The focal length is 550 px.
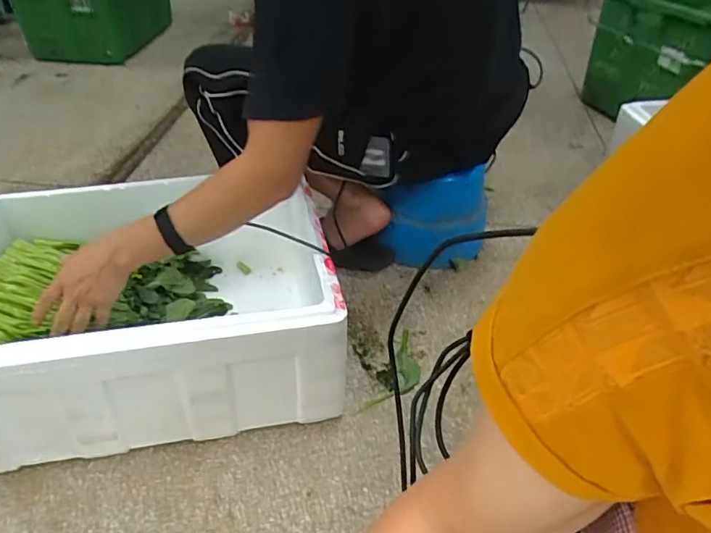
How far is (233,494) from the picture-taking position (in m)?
0.76

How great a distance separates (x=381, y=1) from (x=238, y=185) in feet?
1.03

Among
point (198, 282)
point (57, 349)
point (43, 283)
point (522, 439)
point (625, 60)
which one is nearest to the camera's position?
point (522, 439)

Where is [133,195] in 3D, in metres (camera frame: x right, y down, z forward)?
(-0.412, -0.133, 0.979)

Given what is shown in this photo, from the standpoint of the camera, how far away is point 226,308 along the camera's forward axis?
1.00 meters

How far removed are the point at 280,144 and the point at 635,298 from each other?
1.951 ft

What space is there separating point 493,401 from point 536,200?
1.14 meters

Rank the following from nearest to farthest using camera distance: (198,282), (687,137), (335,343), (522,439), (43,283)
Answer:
(687,137), (522,439), (335,343), (43,283), (198,282)

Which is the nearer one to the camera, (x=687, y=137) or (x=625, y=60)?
(x=687, y=137)

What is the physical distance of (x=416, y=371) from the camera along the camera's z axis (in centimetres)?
95.8

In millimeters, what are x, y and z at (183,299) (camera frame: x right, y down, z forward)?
(-323, 62, 995)

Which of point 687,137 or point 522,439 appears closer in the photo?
point 687,137

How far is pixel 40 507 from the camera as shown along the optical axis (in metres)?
0.74

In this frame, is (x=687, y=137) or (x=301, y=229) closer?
(x=687, y=137)

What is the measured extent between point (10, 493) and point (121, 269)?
1.181ft

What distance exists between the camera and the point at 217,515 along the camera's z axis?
2.432 feet

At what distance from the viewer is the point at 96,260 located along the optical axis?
30.10 inches

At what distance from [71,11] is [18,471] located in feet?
7.19

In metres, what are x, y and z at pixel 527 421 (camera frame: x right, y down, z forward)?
(0.070, 0.064, 0.231)

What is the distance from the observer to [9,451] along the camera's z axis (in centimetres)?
74.6

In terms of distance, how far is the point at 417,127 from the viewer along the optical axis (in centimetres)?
89.6

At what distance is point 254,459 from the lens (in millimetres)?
812

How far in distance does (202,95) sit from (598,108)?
124.9 cm
